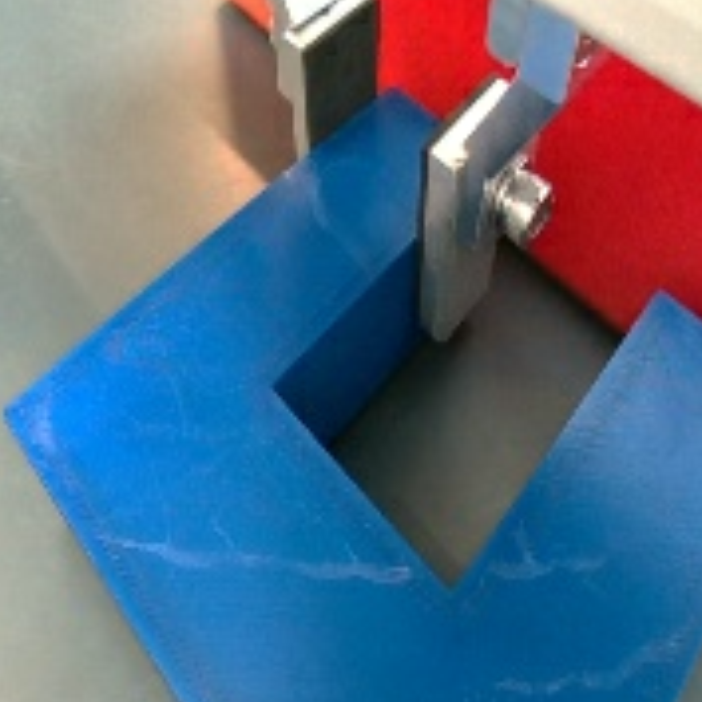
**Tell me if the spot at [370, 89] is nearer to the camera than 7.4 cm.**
no

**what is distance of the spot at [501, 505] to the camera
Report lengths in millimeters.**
Somewhere near 133 mm.

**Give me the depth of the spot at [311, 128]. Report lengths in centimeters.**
The camera is 13.8 cm from the spot at [311, 128].

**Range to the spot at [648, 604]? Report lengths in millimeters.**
90 mm.

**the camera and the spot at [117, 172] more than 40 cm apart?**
no

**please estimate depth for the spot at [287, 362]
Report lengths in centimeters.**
I'd estimate 11.1 cm.

